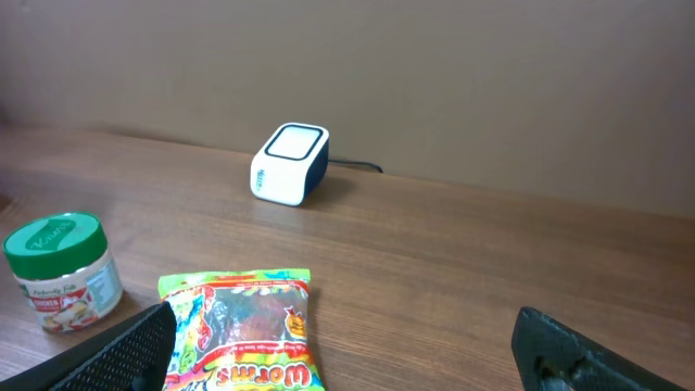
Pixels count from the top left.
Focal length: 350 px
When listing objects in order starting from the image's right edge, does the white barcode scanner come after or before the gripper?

after

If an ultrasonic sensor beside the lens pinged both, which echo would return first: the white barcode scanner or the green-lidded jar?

the green-lidded jar

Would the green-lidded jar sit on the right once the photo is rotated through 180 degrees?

yes

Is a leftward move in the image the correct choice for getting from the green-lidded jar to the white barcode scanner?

no

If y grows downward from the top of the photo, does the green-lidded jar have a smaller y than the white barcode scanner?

no

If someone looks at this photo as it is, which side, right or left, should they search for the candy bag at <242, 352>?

left

